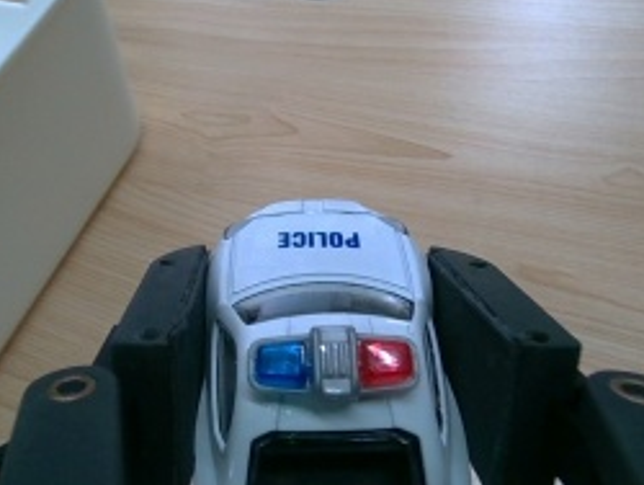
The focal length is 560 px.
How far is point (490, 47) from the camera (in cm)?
28.7
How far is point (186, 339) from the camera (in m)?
0.078
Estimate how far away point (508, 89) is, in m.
0.269
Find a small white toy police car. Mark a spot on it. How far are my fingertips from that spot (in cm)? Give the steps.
Where the fingertips would meet: pixel (313, 292), depth: about 11.2 cm
Small white toy police car: pixel (333, 481), depth: about 7.7 cm
Ahead = object depth - fingertip depth = 7.7 - 11.2 = -3.5 cm
Right of the fingertips: about 0.0 cm
Down from the fingertips: about 2.4 cm
Straight-line distance = sqrt(ahead^2 + right^2 + down^2) = sqrt((-3.5)^2 + 0.0^2 + 2.4^2) = 4.2 cm
